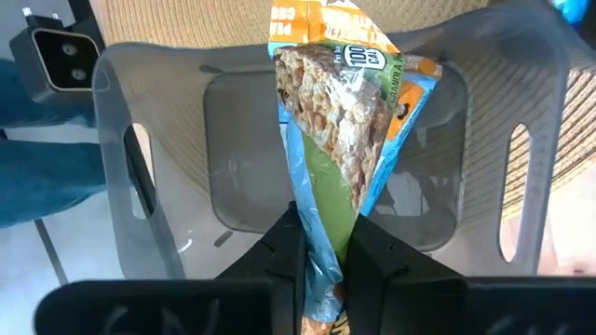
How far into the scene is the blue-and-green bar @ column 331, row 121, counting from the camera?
Approximately 0.077 m
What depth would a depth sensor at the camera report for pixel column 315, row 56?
Approximately 0.078 m
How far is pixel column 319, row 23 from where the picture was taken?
Approximately 0.082 m
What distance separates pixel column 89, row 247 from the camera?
Approximately 1.560 m
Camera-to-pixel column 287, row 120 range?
Approximately 0.080 m
